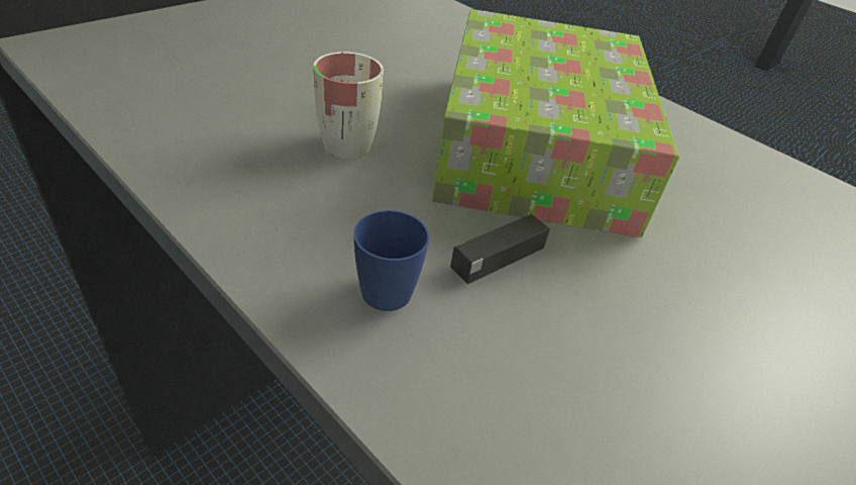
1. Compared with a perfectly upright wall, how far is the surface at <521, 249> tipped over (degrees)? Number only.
0
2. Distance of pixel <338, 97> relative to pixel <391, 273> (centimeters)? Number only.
17.8
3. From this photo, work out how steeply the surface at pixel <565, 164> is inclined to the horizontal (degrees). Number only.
90
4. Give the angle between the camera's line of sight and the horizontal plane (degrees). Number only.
42
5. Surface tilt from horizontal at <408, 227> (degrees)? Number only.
86
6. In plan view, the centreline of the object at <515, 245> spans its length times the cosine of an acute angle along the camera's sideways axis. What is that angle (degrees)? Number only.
36
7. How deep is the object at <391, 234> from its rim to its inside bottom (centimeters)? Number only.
4.5
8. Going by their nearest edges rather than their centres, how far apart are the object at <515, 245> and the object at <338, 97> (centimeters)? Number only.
14.4
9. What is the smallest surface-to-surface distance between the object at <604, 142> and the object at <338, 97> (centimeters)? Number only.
5.7
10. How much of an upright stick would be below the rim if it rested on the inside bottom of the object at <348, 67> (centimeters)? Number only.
7.1
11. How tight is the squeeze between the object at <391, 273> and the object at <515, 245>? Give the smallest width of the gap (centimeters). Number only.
3.2
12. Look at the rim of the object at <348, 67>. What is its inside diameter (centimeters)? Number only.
5.2
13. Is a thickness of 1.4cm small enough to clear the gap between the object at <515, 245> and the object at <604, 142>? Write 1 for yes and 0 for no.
1
